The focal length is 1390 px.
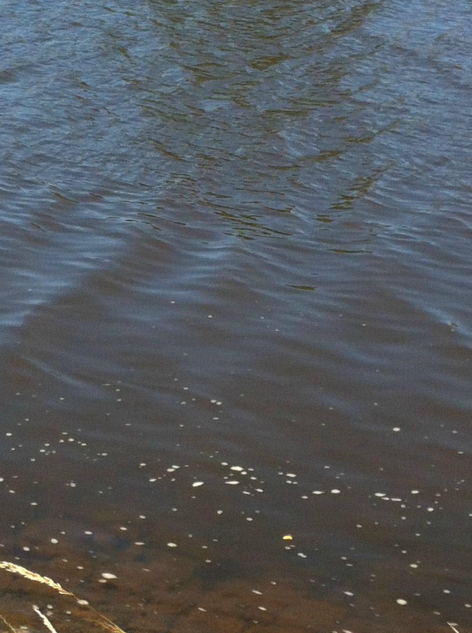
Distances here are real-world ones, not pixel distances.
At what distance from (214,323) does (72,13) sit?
31.6 ft

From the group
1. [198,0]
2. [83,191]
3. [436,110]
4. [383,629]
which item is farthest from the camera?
[198,0]

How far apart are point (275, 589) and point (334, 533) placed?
2.05 feet

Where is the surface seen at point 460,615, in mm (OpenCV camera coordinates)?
(1016, 1350, 6400)

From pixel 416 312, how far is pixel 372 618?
11.3ft

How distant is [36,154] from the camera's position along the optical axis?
1265cm

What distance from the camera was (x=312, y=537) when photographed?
7.03 meters

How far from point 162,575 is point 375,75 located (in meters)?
9.39

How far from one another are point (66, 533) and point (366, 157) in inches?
252

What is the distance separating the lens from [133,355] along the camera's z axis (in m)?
8.83

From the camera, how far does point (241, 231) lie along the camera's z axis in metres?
10.8

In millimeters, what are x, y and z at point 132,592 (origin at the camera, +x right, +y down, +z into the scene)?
(-483, 1281, 6512)

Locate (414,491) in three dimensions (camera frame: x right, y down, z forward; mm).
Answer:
(946, 926, 7452)

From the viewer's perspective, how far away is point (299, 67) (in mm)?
15192

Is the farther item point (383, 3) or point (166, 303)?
point (383, 3)

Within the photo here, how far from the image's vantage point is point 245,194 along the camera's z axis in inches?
456

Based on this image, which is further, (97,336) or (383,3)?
(383,3)

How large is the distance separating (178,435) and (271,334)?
140cm

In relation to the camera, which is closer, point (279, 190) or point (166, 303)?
point (166, 303)

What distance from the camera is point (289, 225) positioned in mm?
10985

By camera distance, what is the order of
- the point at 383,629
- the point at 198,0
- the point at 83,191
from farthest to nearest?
the point at 198,0 → the point at 83,191 → the point at 383,629

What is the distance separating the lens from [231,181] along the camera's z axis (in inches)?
469

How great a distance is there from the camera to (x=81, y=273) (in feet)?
32.8
